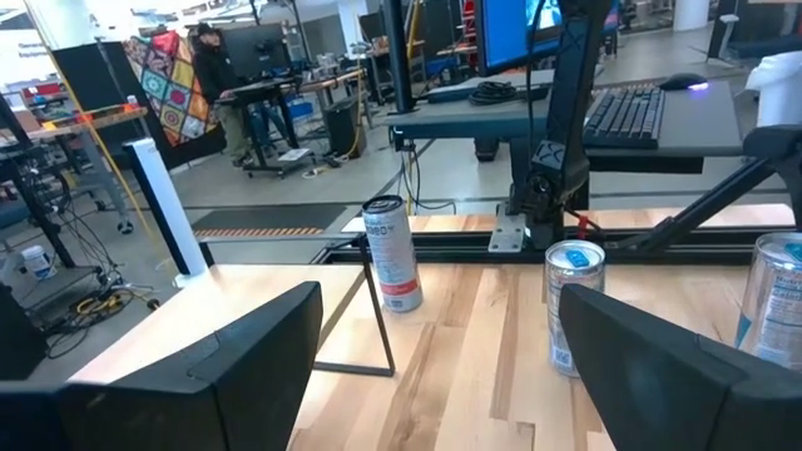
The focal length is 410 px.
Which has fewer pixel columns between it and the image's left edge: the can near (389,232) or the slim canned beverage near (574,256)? the can
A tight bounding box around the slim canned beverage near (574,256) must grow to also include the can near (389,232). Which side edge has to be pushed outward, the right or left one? left
